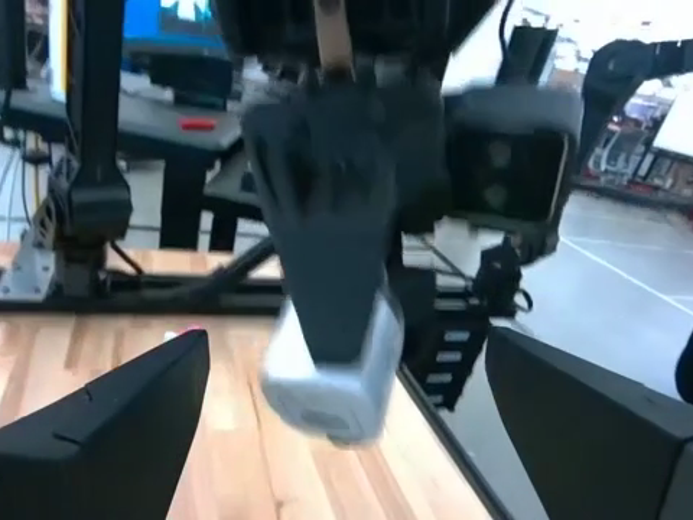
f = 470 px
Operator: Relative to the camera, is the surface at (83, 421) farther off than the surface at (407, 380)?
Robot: No.
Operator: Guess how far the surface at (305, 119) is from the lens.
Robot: 0.133 m.
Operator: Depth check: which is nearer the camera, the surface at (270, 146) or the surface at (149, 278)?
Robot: The surface at (270, 146).
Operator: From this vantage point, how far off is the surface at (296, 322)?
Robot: 0.112 m.
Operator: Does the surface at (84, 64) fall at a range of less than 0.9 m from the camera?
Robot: Yes.
